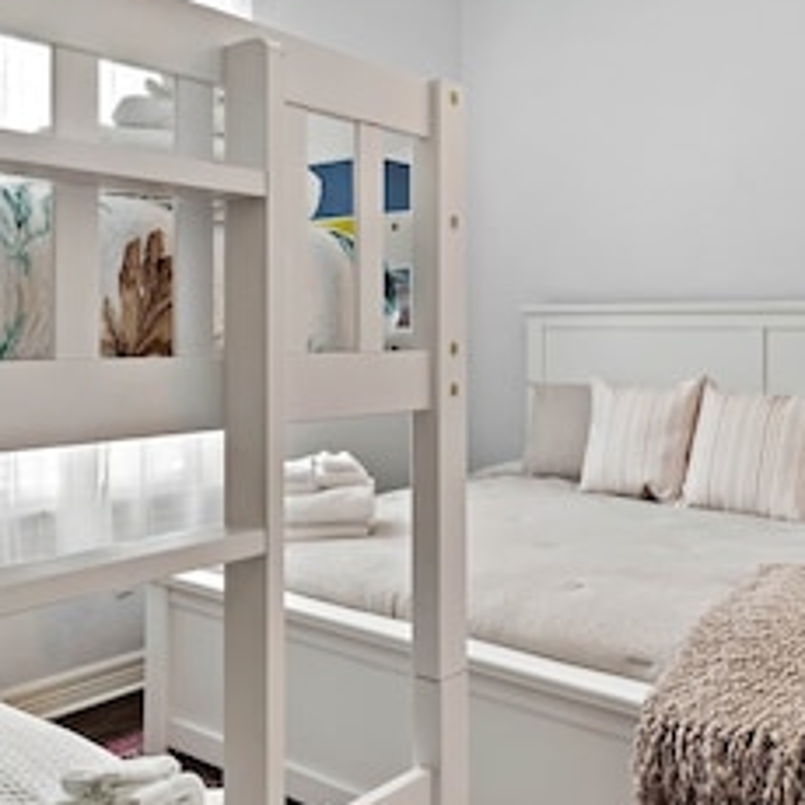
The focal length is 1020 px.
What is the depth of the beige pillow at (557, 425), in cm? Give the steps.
Endpoints: (561, 382), (552, 477)
Real size ~ 33.3 cm
Size in pixels = sqrt((561 - 552)**2 + (477 - 382)**2) = 95 px
Distance = focal length * real size / size in pixels = 1020 * 33.3 / 95 = 357.5 cm
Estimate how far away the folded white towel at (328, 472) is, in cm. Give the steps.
Endpoints: (283, 478), (367, 469)
Real size ~ 22.9 cm
Size in pixels = sqrt((367 - 283)**2 + (478 - 469)**2) = 84 px
Distance = focal length * real size / size in pixels = 1020 * 22.9 / 84 = 278.1 cm
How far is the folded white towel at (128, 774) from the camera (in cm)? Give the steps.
Endpoints: (60, 790), (180, 764)
Real size ~ 14.8 cm
Size in pixels = sqrt((180 - 60)**2 + (790 - 764)**2) = 123 px
Distance = focal length * real size / size in pixels = 1020 * 14.8 / 123 = 122.7 cm
